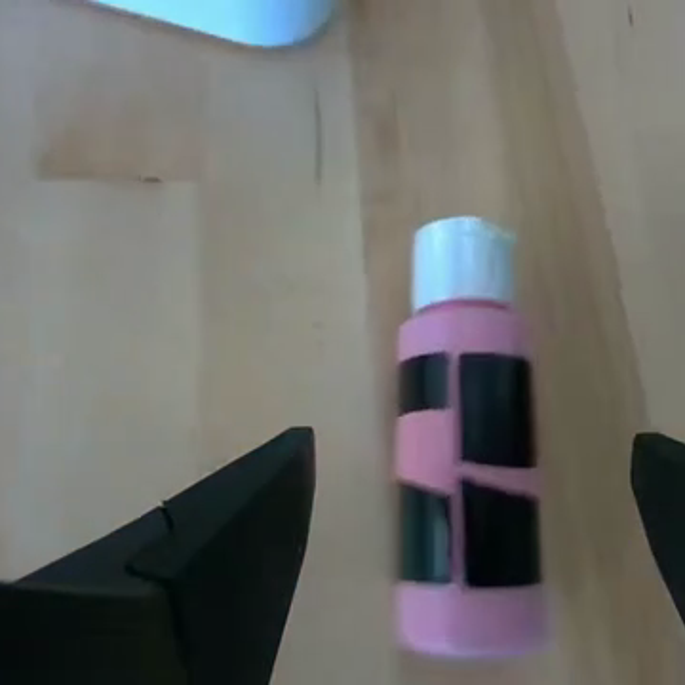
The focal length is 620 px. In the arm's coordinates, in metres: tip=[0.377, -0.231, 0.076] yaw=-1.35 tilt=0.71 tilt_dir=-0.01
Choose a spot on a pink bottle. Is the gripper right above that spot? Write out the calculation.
Pink bottle: pixel (472, 602)
Spot straight below the gripper: (444, 475)
Error right in the image: about 0.005 m
Error up in the image: about -0.026 m
Image right, in the arm's axes = (cos(yaw), sin(yaw)) = (cos(-1.35), sin(-1.35)) = (0.219, -0.976)
Image up, in the arm's axes = (-sin(yaw), cos(yaw)) = (0.976, 0.219)
Move = error right * image right + error up * image up = 0.005 * (0.219, -0.976) + (-0.026) * (0.976, 0.219) = (-0.024, -0.011) m
Target = tip + move = (0.377, -0.231) + (-0.024, -0.011) = (0.353, -0.242) m
Distance to move = sqrt((-0.024)^2 + (-0.011)^2) = 0.026 m
Lined up (within 0.02 m)? 0.026 >= 0.02, so no
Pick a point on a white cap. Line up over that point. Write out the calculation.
White cap: pixel (463, 246)
Spot straight below the gripper: (444, 475)
Error right in the image: about 0.005 m
Error up in the image: about 0.055 m
Image right, in the arm's axes = (cos(yaw), sin(yaw)) = (cos(-1.35), sin(-1.35)) = (0.219, -0.976)
Image up, in the arm's axes = (-sin(yaw), cos(yaw)) = (0.976, 0.219)
Move = error right * image right + error up * image up = 0.005 * (0.219, -0.976) + 0.055 * (0.976, 0.219) = (0.055, 0.007) m
Target = tip + move = (0.377, -0.231) + (0.055, 0.007) = (0.432, -0.224) m
Distance to move = sqrt(0.055^2 + 0.007^2) = 0.055 m
Lined up before moving (within 0.02 m)? 0.055 >= 0.02, so no
